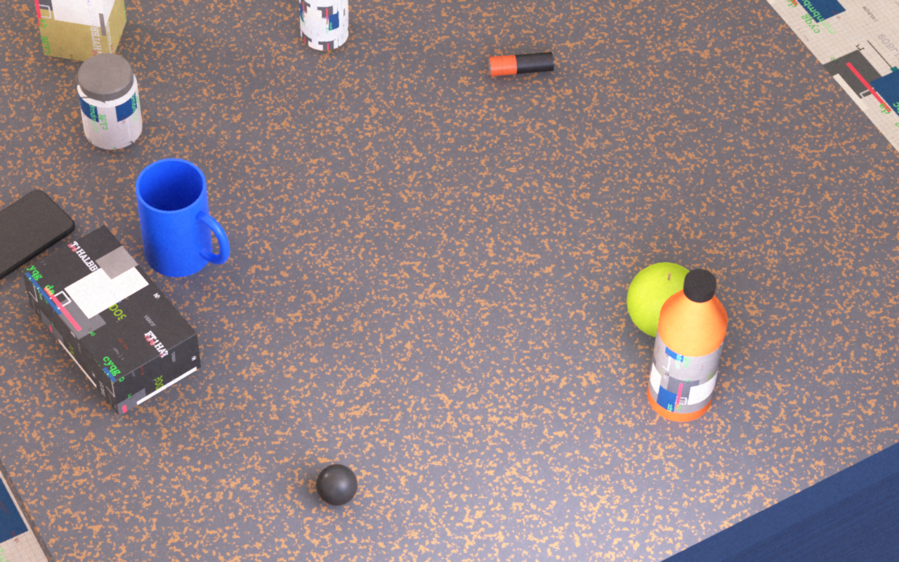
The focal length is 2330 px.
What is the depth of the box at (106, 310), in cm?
238.4
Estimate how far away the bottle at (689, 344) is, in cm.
222.4
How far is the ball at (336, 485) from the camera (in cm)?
221.6
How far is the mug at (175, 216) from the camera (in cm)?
244.9
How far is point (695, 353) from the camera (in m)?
2.201
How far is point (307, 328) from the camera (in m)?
2.353
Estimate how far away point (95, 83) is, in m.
2.415
